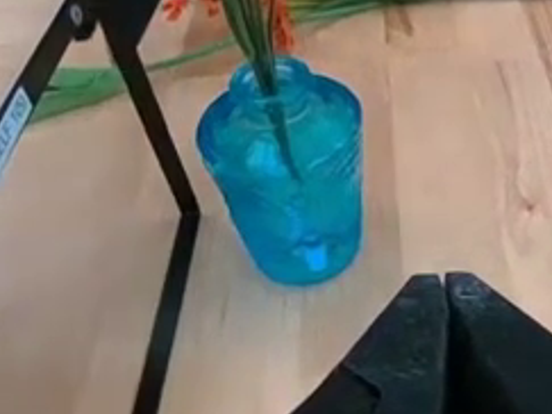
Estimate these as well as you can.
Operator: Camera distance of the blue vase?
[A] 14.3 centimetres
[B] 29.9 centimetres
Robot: B
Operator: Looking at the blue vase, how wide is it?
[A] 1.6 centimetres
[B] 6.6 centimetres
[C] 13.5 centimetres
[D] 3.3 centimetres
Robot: B
